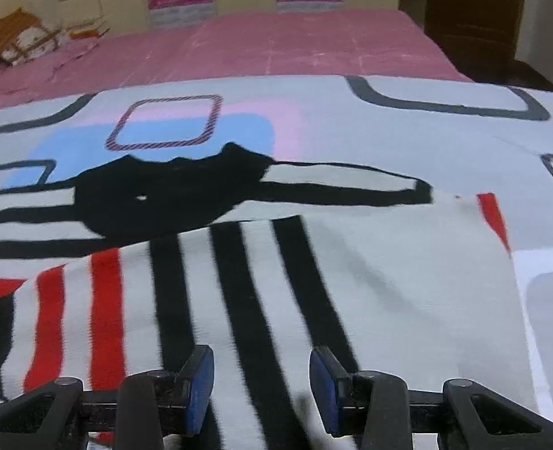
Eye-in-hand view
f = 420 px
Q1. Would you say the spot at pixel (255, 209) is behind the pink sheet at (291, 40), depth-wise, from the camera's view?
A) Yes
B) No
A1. B

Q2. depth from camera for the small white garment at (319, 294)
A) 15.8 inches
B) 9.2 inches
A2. B

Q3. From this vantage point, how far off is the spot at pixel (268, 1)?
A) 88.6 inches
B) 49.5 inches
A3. A

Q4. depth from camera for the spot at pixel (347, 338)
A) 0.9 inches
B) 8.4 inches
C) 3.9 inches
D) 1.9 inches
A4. B

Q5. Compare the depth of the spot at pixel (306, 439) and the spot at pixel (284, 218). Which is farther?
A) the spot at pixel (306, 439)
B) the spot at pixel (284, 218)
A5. B

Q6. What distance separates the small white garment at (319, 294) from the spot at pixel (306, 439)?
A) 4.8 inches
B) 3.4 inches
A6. B

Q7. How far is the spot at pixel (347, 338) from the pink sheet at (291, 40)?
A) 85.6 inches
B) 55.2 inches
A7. B

